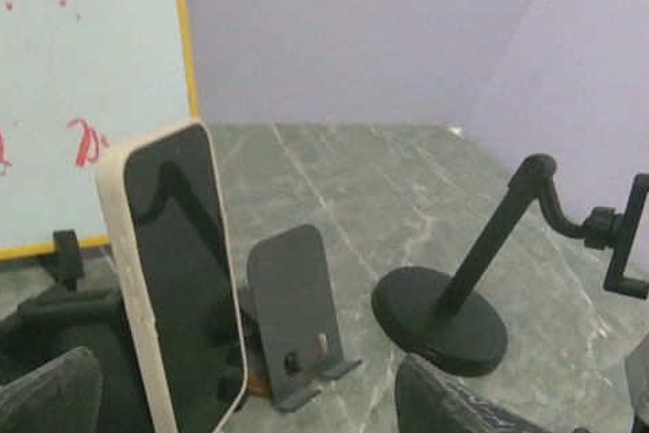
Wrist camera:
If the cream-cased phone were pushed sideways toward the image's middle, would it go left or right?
Right
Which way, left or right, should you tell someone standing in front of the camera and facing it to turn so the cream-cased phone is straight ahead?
Right
